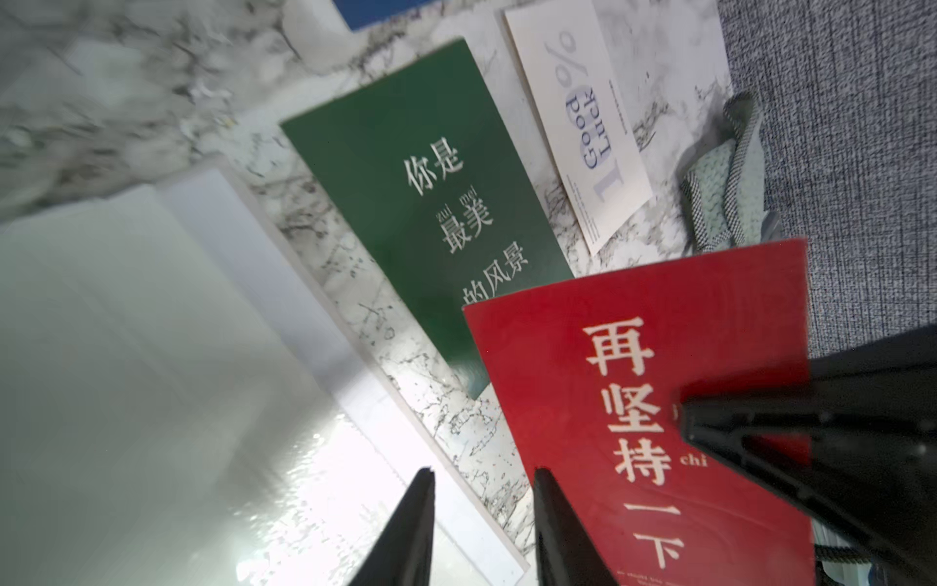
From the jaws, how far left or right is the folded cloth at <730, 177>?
9.3 inches right
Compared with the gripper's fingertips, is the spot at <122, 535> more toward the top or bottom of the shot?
bottom
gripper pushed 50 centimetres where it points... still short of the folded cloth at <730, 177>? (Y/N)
N
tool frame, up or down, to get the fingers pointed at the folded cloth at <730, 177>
up
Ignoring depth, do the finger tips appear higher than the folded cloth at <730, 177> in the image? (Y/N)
N
